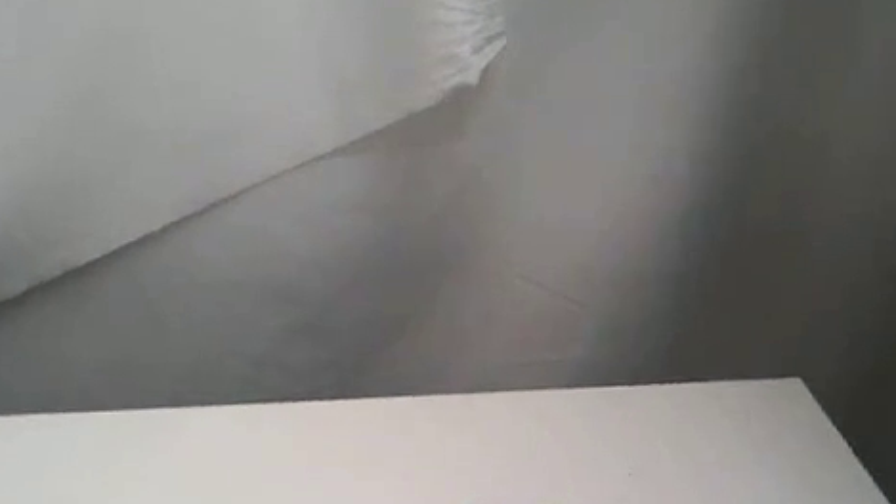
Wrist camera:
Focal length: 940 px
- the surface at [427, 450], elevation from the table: 0.00 meters
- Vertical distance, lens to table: 0.37 meters
